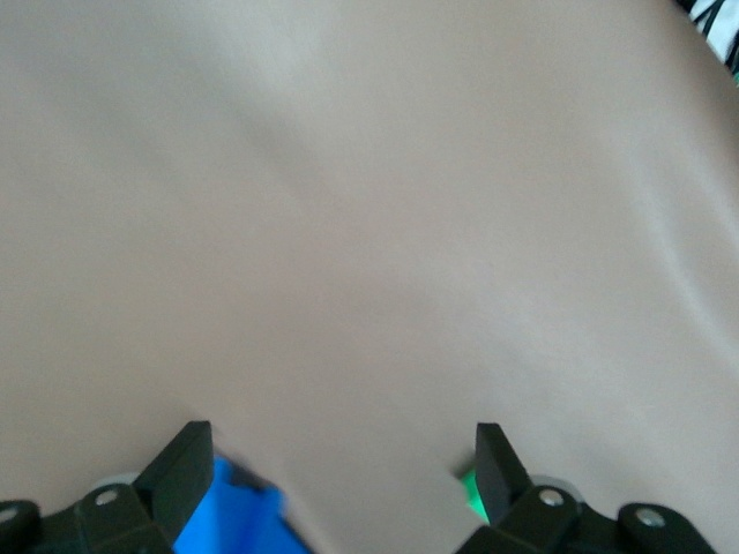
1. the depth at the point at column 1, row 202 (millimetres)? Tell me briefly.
Looks like 375 mm.
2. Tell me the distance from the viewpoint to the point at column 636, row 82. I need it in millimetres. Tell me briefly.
Its depth is about 356 mm.
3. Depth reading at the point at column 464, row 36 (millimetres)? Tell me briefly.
About 342 mm from the camera.
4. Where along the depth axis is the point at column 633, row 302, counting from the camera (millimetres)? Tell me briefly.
I'd say 393 mm.
